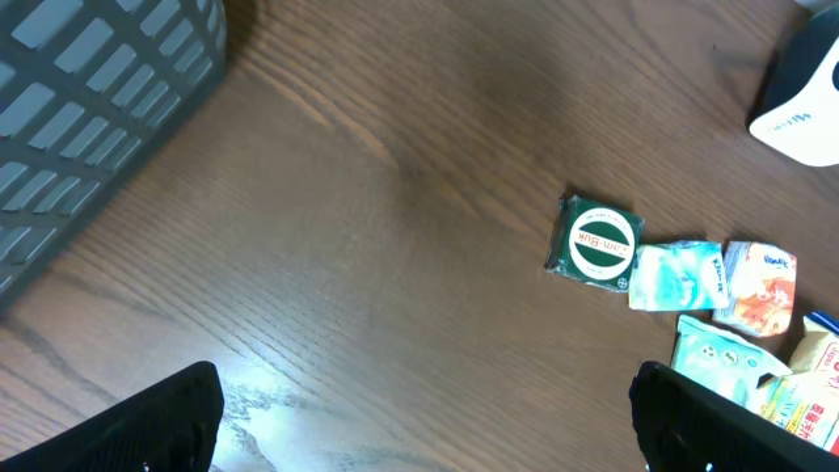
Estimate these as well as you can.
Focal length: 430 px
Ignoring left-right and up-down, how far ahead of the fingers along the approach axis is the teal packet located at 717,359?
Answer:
195 millimeters
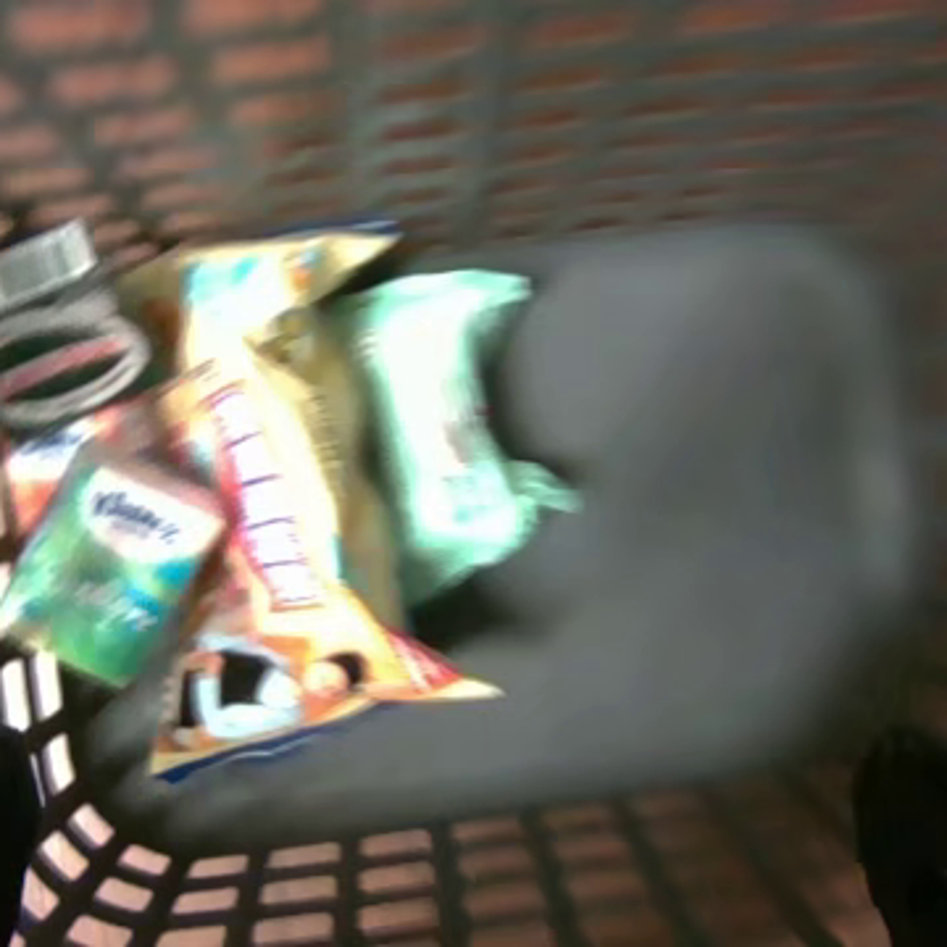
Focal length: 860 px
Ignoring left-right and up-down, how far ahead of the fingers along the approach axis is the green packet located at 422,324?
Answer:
262 millimeters
